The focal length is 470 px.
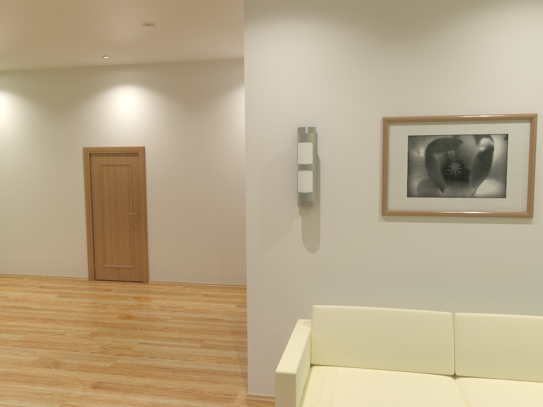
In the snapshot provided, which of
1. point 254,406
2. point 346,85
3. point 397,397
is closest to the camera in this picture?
point 397,397

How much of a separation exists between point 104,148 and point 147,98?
104 centimetres

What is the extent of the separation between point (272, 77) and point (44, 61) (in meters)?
4.84

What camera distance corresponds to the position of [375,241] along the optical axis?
342cm

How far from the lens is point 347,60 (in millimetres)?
3343

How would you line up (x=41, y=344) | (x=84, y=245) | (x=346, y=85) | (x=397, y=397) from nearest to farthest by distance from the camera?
(x=397, y=397) → (x=346, y=85) → (x=41, y=344) → (x=84, y=245)

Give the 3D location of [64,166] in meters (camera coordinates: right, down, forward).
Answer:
(-3.27, -0.58, 7.43)

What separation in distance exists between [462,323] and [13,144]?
7268 millimetres

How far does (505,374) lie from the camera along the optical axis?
2909 millimetres

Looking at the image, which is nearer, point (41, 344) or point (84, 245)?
point (41, 344)

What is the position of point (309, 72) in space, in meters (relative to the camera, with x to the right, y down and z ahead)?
(0.28, -0.95, 3.40)

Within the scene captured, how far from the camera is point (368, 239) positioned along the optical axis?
3422 mm

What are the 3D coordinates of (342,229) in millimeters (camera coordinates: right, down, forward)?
(520, 189, 3454)

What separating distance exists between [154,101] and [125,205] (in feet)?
5.44

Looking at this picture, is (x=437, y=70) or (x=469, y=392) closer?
(x=469, y=392)

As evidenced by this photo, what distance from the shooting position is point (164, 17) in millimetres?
4816

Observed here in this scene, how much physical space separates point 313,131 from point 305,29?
0.73m

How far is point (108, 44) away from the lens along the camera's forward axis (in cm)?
587

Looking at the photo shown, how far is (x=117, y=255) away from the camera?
7393 mm

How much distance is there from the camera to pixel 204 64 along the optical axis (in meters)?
6.84

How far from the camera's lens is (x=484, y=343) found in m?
2.95

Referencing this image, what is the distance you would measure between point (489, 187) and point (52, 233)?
6.68 metres
